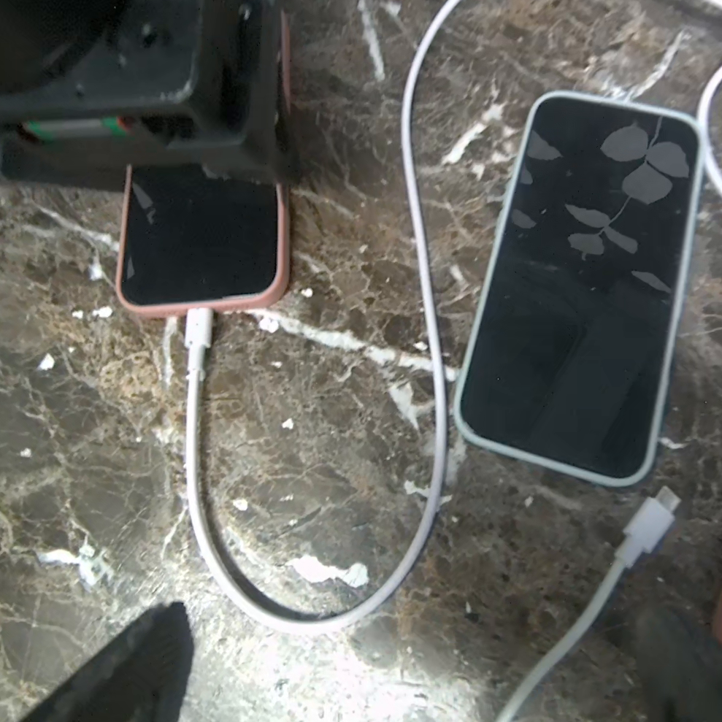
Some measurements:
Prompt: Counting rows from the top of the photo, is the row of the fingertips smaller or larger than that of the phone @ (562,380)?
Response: The row number is larger for the fingertips.

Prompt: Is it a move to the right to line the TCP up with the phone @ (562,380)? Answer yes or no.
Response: yes

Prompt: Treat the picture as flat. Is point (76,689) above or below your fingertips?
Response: In the picture, point (76,689) is below the fingertips.

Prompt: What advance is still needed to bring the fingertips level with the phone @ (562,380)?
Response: Still 96mm.

